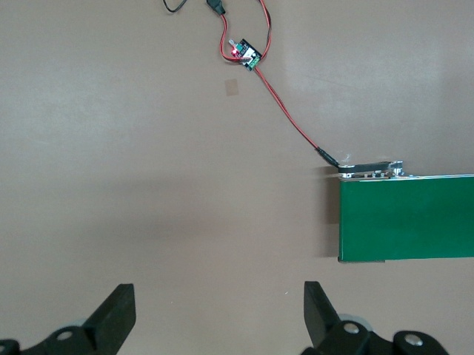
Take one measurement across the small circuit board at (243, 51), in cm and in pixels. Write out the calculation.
Real span ≈ 6.5 cm
Edge pixels: (230, 40), (257, 64)
Span in the image = sqrt((257 - 230)^2 + (64 - 40)^2) = 36 px
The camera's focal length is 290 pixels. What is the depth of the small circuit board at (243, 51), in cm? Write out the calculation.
Depth = focal length * real span / span in the image = 290 * 6.5 / 36 = 52.4 cm
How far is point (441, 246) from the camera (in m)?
0.51
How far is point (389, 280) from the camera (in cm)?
59.7
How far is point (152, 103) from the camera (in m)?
0.55
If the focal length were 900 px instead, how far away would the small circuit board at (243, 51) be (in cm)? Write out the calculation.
Depth = focal length * real span / span in the image = 900 * 6.5 / 36 = 162.5 cm
